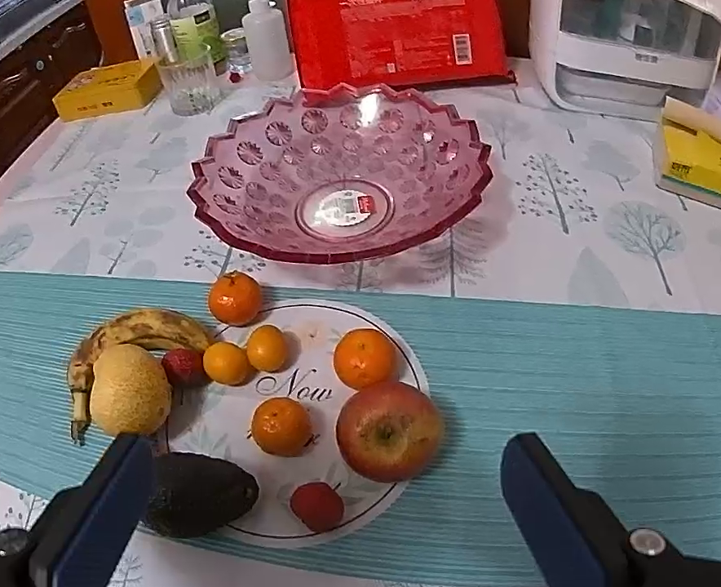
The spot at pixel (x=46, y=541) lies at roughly 2.7 in from the camera.
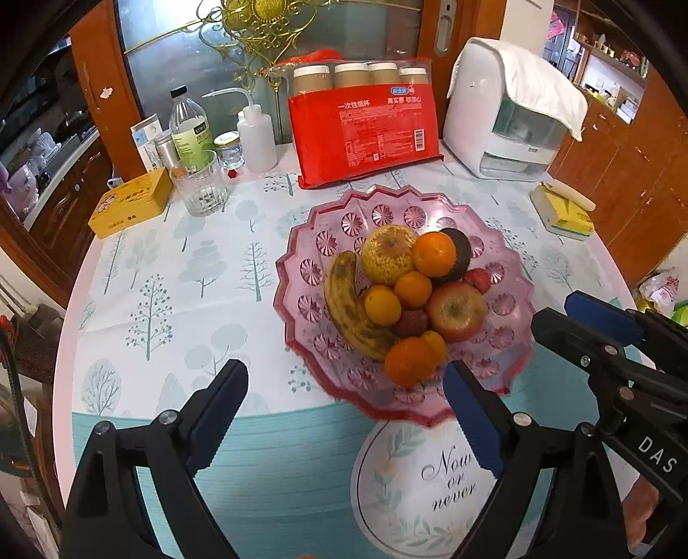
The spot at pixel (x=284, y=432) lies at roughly 9.2 in from the camera.
